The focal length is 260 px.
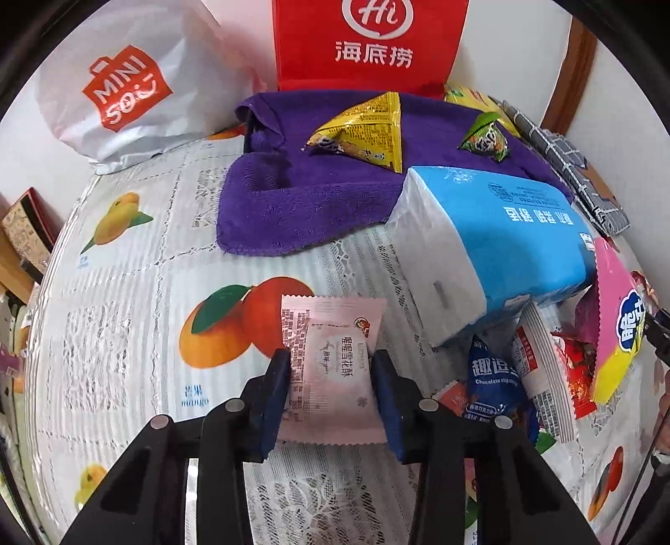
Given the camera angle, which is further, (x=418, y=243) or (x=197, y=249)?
(x=197, y=249)

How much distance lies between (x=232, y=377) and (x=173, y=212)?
144mm

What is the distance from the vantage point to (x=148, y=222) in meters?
0.169

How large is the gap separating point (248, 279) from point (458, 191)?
0.125m

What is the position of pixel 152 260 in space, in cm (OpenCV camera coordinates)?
(-12.7, -2.2, 15.1)

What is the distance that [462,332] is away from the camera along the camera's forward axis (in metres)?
0.109

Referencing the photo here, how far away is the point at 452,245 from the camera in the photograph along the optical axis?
102 millimetres

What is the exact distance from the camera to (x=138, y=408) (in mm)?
103

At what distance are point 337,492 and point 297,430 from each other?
3.8 centimetres

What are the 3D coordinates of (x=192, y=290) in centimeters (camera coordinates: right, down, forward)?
(-8.4, 0.0, 14.1)

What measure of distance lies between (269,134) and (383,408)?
24.4 cm

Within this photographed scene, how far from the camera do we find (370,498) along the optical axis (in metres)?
0.091

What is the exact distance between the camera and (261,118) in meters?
0.211

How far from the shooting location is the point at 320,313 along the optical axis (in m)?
0.124

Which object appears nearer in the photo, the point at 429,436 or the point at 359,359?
the point at 429,436

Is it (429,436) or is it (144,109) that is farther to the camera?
(144,109)

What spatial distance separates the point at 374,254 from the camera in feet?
0.527

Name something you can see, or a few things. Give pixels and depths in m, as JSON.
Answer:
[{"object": "pink snowflake-crisp packet", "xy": [335, 369], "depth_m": 0.101}, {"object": "green packet", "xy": [484, 140], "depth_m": 0.219}, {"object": "fruit-print tablecloth", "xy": [126, 293], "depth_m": 0.137}, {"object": "purple towel", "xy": [293, 201], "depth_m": 0.133}, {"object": "yellow triangular packet", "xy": [364, 129], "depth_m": 0.176}]
